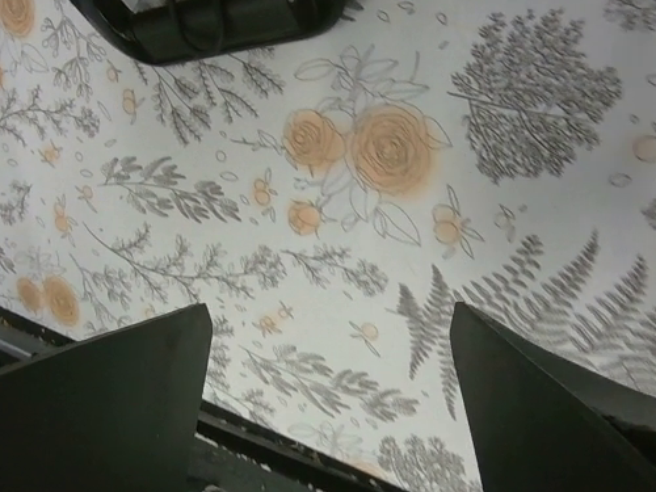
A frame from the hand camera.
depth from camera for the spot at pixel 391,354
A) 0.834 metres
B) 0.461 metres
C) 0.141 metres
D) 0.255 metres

D)

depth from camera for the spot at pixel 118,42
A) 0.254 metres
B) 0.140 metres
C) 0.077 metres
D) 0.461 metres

A)

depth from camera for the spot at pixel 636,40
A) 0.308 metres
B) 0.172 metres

B)

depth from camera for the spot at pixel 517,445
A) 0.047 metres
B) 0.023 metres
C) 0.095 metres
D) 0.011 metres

C)

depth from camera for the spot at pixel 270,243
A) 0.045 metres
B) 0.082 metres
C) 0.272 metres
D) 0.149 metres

C)

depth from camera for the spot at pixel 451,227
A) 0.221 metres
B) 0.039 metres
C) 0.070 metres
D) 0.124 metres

A)

